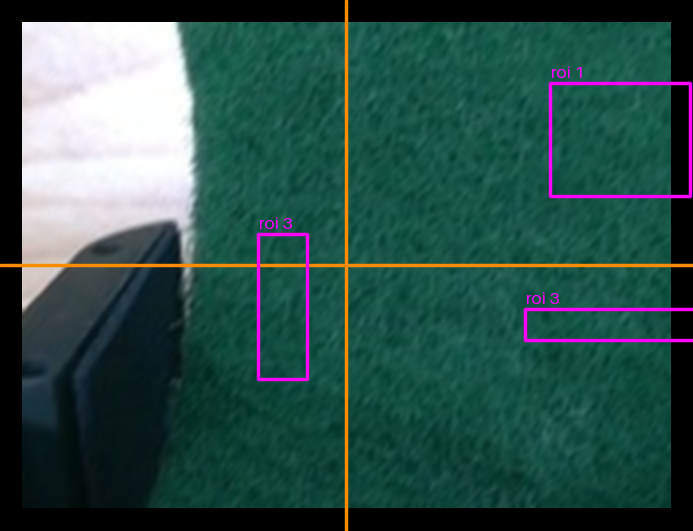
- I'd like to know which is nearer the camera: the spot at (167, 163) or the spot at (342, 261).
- the spot at (342, 261)
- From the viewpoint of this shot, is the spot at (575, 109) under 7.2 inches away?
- yes
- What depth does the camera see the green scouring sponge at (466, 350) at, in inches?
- 3.5 inches
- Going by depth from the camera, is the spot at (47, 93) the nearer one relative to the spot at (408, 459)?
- no
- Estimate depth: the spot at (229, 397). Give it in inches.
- 3.7 inches
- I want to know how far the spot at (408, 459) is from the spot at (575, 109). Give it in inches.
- 1.6 inches
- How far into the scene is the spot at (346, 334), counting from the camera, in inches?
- 3.6 inches
